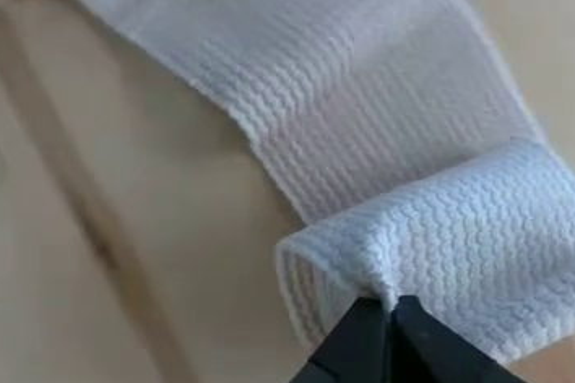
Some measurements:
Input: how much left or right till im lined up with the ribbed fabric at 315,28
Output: left 16 millimetres
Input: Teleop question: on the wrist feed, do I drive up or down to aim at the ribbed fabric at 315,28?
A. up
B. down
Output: A. up
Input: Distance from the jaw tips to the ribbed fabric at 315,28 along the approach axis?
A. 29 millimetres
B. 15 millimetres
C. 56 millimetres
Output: C. 56 millimetres
